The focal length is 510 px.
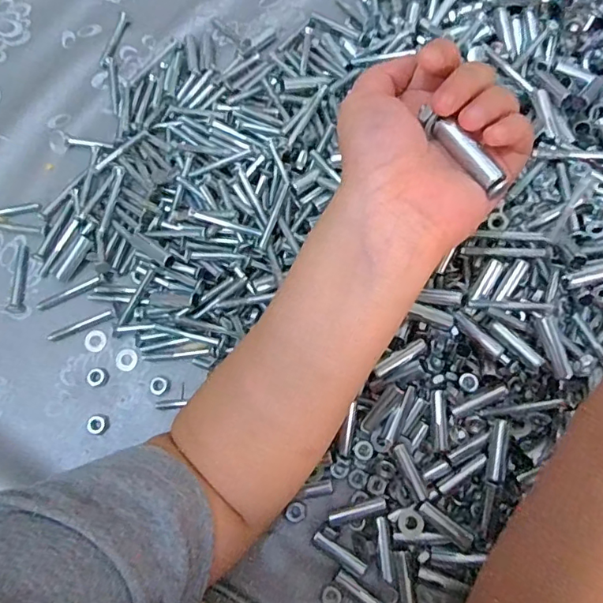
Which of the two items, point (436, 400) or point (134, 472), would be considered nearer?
point (134, 472)

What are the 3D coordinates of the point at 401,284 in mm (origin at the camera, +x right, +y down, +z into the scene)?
(43, -7, 220)

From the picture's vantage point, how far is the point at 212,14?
472 mm

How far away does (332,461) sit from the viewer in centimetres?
35.1

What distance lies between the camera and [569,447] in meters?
0.262

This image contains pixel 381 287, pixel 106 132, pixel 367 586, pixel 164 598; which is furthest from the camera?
pixel 106 132

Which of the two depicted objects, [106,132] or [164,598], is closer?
[164,598]

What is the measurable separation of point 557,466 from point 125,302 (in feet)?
1.015

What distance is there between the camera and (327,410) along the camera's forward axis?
260 millimetres

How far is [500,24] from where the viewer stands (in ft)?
1.365

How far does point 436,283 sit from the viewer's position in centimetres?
34.7

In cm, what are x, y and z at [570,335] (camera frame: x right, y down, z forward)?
(17.2, 2.2, 32.9)

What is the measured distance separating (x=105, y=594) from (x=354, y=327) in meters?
0.156

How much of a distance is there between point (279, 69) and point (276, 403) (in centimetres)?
31.5

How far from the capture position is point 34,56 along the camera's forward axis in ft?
1.533

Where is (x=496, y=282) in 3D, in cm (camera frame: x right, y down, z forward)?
(12.7, -1.3, 33.7)

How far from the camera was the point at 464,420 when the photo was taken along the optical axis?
34.4 centimetres

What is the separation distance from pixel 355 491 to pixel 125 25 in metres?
0.448

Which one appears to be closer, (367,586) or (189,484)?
(189,484)

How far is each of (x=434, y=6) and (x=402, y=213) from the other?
13.19 inches

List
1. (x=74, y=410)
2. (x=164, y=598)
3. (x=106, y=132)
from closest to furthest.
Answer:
1. (x=164, y=598)
2. (x=74, y=410)
3. (x=106, y=132)

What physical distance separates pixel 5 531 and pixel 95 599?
0.152 ft

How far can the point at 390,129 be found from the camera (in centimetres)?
21.5
